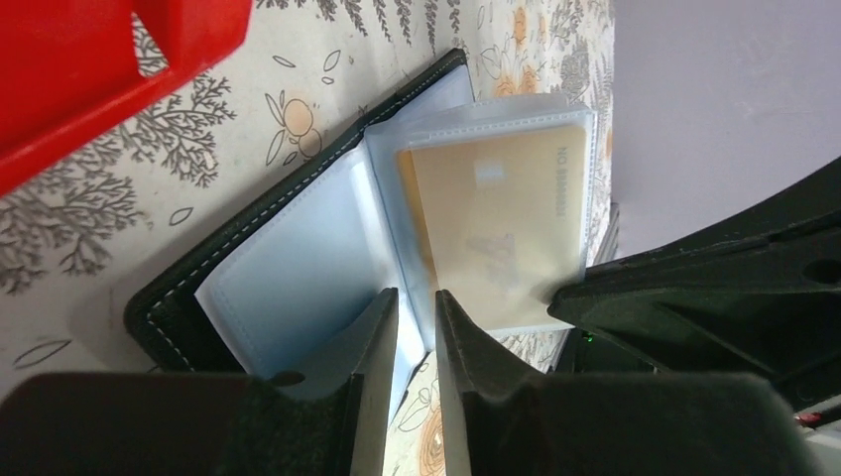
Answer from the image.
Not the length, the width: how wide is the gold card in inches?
2.2
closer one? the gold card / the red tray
red tray
